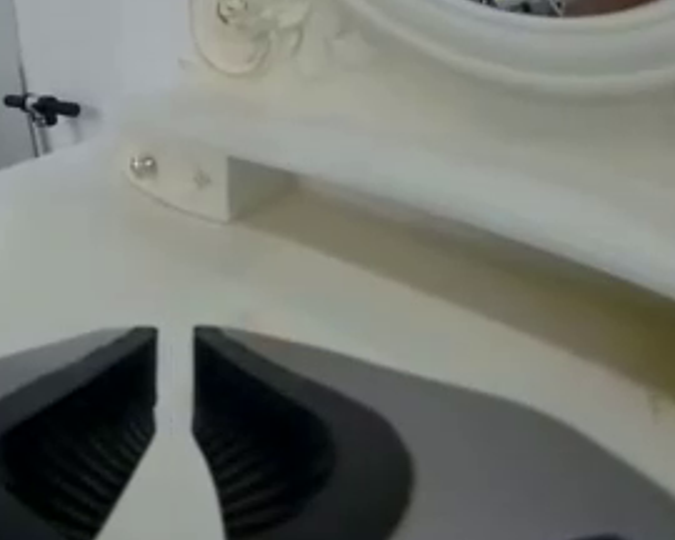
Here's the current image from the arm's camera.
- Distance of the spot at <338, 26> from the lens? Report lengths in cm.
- It's 29.2 cm away.
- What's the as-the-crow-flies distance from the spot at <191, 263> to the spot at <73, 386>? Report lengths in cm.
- The distance is about 22.6 cm.
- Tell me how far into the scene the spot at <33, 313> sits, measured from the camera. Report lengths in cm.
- It's roughly 21.3 cm from the lens.
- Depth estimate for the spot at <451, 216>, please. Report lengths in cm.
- It's roughly 23.0 cm from the lens.
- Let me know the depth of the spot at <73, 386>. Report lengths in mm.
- Roughly 70 mm from the viewpoint.
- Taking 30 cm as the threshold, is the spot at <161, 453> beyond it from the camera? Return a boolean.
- false
